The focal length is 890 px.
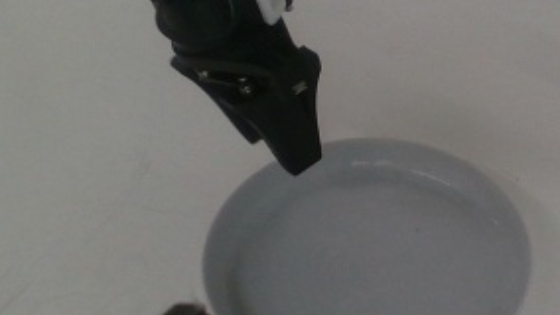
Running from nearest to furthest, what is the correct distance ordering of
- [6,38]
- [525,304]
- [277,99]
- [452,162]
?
[277,99], [525,304], [452,162], [6,38]

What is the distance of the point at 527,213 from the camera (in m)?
0.547

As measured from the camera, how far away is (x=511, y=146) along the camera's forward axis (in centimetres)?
59.2

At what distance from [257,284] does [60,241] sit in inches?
5.07

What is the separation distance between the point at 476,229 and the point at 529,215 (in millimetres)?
38

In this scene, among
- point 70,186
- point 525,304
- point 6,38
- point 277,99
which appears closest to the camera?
point 277,99

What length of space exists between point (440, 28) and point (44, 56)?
305 mm

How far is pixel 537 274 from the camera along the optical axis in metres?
0.513

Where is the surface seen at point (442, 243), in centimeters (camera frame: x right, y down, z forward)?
(9.8, 5.2, 53.1)

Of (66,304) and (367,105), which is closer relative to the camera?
(66,304)

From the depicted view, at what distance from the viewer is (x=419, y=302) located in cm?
50.2

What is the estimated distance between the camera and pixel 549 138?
1.948 ft

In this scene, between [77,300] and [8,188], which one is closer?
[77,300]

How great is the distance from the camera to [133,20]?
2.393 feet

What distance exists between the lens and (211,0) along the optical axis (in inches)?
17.06

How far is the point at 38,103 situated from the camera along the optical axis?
0.663 m

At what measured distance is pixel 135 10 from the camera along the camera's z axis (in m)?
0.741

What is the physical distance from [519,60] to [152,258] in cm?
30.9

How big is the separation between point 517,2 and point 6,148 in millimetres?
404

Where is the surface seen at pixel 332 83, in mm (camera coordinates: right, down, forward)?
(38, -54, 654)

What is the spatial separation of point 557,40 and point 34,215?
0.399 meters

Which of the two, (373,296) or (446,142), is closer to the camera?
(373,296)

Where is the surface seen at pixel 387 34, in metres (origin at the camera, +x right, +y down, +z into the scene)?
(0.084, -0.097, 0.694)
